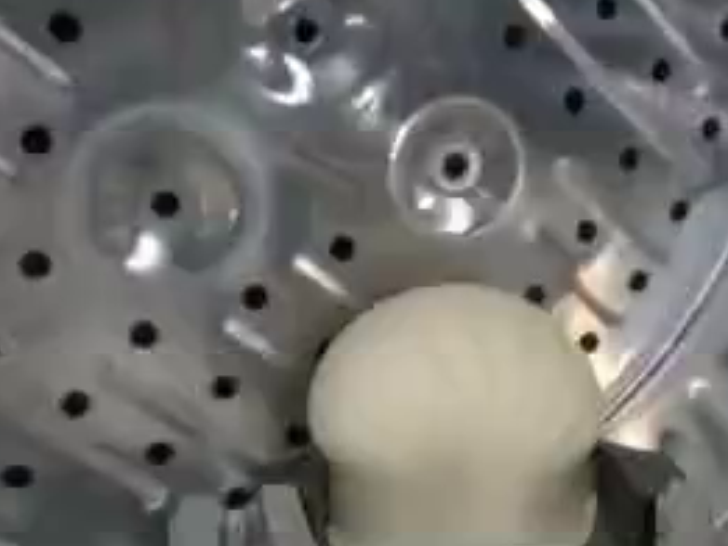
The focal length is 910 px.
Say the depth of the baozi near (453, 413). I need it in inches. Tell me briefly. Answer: It's about 8 inches away.
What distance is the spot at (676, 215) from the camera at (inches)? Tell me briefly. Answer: 10 inches.
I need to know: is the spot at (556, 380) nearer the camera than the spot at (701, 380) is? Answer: yes
